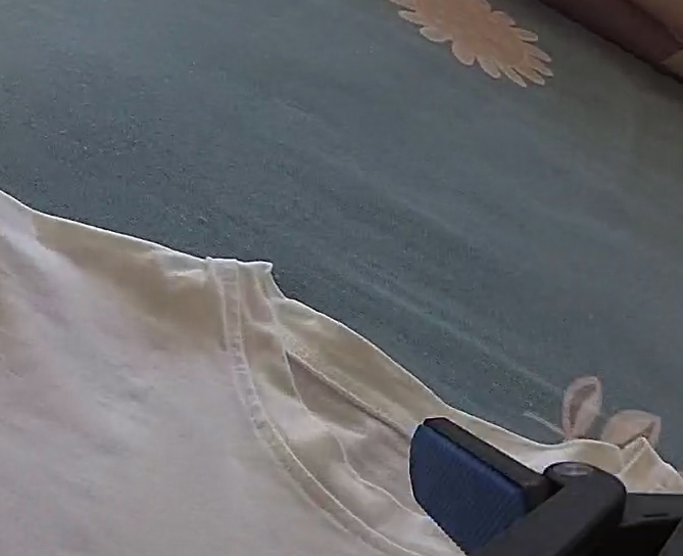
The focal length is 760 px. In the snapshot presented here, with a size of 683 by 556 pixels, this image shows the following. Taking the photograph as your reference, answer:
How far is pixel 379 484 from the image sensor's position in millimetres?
260

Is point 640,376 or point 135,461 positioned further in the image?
point 640,376

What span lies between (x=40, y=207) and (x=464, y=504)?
0.762ft

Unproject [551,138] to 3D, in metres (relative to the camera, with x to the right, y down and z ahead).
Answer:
(0.143, -0.090, 0.490)

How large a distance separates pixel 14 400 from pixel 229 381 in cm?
7.6

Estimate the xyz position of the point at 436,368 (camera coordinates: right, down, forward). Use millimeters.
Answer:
(39, 36, 308)

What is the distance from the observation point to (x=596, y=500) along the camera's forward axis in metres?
0.085

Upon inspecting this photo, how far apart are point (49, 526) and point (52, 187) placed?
153 mm

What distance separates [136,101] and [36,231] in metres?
0.112

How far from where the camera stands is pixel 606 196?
461 mm

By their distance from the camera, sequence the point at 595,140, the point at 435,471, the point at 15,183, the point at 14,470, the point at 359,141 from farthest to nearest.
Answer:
1. the point at 595,140
2. the point at 359,141
3. the point at 15,183
4. the point at 14,470
5. the point at 435,471

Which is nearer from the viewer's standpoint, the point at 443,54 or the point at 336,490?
the point at 336,490

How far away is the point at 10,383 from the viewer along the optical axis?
23.4 cm

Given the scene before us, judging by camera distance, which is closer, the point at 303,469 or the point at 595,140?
the point at 303,469

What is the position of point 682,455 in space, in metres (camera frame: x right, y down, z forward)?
(0.161, 0.081, 0.321)

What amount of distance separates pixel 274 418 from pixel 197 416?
0.090 feet

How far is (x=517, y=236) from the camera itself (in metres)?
0.394

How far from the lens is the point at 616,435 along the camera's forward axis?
31.4 cm

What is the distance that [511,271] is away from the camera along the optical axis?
1.214ft

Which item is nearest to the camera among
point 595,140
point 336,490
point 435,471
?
point 435,471

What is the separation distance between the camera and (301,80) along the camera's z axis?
428mm

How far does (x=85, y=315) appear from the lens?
26.4 cm

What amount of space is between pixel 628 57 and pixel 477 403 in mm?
511
